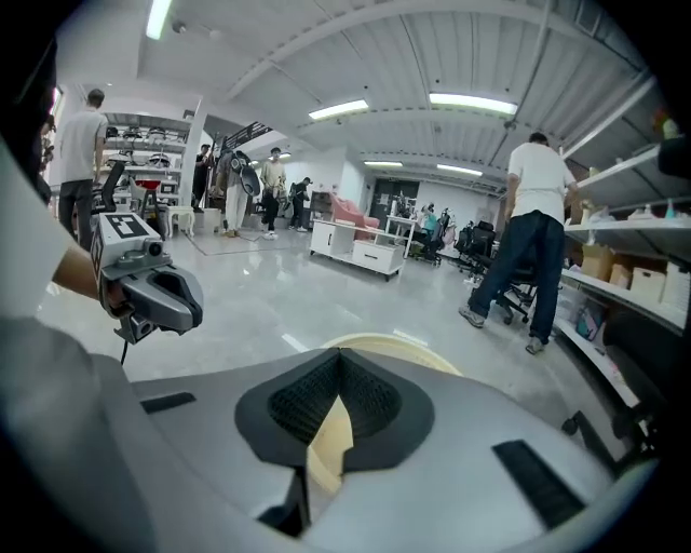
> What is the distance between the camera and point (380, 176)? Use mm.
5324
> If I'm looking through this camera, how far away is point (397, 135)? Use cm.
323.2
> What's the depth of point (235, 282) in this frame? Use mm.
947
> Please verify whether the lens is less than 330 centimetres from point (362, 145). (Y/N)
N
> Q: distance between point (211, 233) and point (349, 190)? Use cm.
413.5
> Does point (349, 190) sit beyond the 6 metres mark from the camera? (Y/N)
N
